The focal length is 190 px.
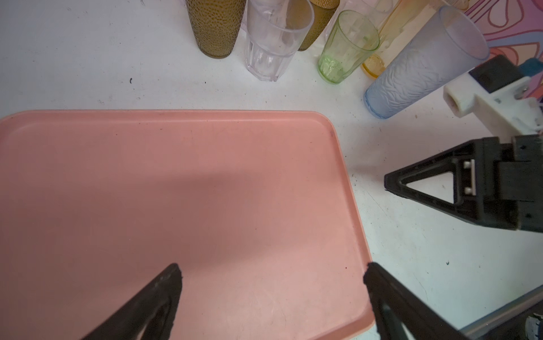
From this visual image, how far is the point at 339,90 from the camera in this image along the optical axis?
1.125 ft

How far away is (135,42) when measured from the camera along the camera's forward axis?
256mm

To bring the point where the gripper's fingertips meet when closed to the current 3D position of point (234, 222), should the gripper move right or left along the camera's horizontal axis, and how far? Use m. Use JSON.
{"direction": "left", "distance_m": 0.044}

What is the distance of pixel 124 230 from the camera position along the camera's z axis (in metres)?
0.189

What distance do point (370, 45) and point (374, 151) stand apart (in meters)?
0.155

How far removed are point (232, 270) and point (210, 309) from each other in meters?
0.038

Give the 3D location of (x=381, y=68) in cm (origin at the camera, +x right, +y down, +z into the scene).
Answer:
(21.2, -18.0, 37.1)

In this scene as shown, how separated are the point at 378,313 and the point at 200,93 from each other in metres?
0.278

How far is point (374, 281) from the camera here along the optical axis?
0.283 feet

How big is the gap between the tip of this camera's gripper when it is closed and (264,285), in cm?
13.6

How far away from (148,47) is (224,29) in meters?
0.111

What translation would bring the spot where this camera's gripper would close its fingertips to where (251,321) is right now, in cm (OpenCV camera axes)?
(-2.2, 9.8, 10.2)

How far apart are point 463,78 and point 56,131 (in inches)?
16.62

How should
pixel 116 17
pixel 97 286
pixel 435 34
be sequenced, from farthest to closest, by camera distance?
pixel 116 17 → pixel 435 34 → pixel 97 286

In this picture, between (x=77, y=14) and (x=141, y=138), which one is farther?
(x=77, y=14)

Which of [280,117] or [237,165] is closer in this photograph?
[237,165]

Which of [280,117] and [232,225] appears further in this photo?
[280,117]

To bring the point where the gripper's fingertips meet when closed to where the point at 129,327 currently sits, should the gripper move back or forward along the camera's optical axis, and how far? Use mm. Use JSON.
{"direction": "back", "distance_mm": 28}

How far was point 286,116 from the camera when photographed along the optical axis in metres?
0.287

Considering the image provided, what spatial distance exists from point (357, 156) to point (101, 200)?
1.091 feet

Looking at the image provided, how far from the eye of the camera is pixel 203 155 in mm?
233

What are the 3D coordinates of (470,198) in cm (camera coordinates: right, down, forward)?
(16.5, 2.5, 16.0)

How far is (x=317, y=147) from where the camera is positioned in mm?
287

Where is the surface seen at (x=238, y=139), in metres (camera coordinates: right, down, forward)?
(-0.046, -0.034, 0.254)

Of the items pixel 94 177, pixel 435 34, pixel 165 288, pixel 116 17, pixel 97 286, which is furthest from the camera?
pixel 116 17

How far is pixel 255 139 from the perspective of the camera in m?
0.261

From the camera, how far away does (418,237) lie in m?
0.293
